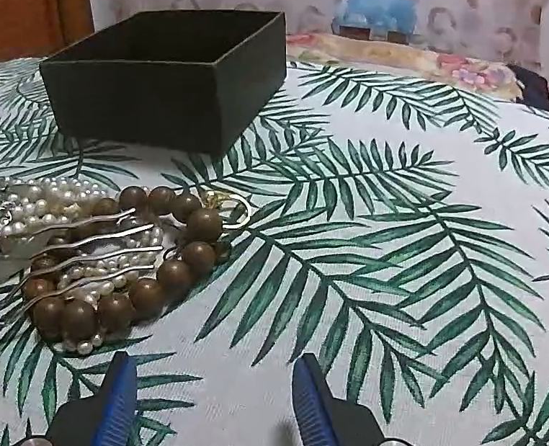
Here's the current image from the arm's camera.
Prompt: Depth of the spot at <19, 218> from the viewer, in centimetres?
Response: 19.3 cm

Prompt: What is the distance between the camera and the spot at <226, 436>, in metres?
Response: 0.127 m

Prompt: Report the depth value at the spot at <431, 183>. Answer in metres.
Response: 0.234 m

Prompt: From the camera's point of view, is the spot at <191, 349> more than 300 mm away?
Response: No

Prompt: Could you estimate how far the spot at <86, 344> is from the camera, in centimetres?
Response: 14.9 cm

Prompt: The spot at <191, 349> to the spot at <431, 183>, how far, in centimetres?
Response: 15.7 cm

